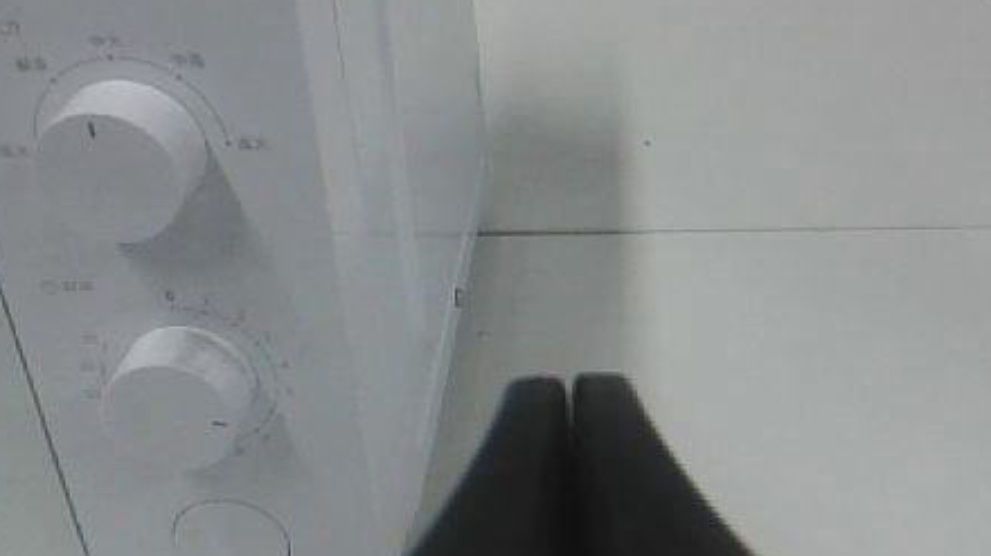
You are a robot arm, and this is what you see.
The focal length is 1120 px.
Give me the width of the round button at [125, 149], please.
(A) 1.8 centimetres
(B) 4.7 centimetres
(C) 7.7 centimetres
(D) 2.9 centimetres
D
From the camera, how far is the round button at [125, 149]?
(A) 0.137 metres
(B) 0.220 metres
B
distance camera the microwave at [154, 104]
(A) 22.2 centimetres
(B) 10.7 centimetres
A
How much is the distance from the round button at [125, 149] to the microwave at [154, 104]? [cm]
1.0 centimetres
